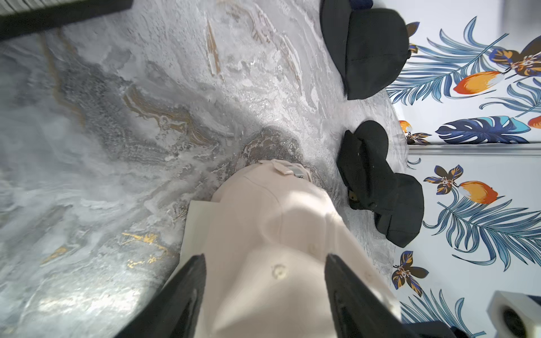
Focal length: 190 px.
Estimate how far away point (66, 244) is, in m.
0.131
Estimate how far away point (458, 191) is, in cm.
68.6
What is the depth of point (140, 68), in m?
0.156
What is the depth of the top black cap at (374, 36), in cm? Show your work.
Physical size ≈ 15.6 cm
Endpoints: (330, 54), (405, 25)
Size in pixels = √((405 − 330)² + (54 − 25)²) = 80 px
Distance = focal length × physical size / size in pixels = 190 × 15.6 / 80 = 37.0 cm
